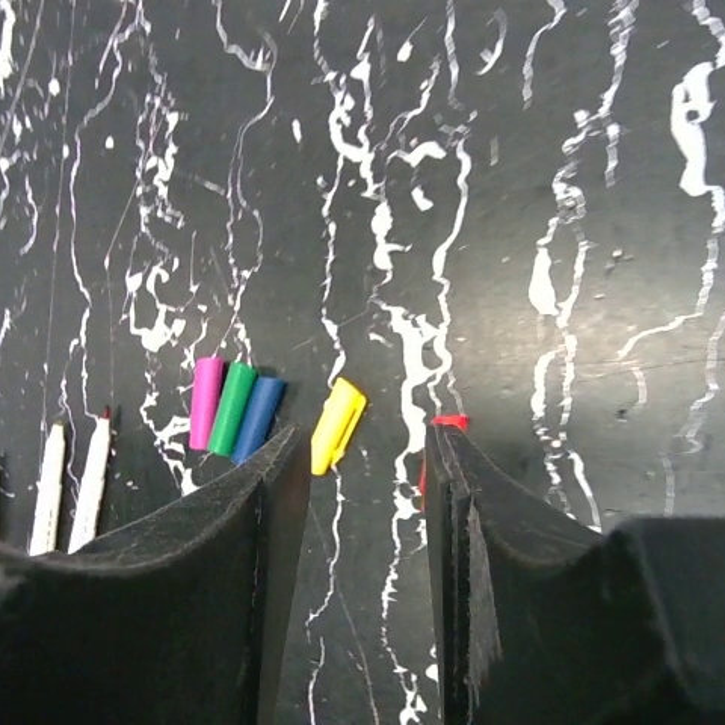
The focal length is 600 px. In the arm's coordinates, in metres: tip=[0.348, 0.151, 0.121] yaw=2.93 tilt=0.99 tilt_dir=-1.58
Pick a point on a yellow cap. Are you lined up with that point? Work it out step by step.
Yellow cap: at (337, 425)
Where the gripper would land if lowered straight down: (444, 428)
Offset right in the picture ≈ -0.044 m
Offset up in the picture ≈ 0.002 m
Picture right, in the arm's axes = (cos(yaw), sin(yaw)) = (cos(2.93), sin(2.93)) = (-0.978, 0.210)
Picture up, in the arm's axes = (-sin(yaw), cos(yaw)) = (-0.210, -0.978)
Move = offset right · picture right + offset up · picture up = -0.044 · (-0.978, 0.210) + 0.002 · (-0.210, -0.978) = (0.043, -0.011) m
Goal = tip + move = (0.348, 0.151) + (0.043, -0.011) = (0.391, 0.140) m
Length of the move = √(0.043² + (-0.011)²) = 0.044 m
Lined up (within 0.02 m)? 0.044 ≥ 0.02, so no
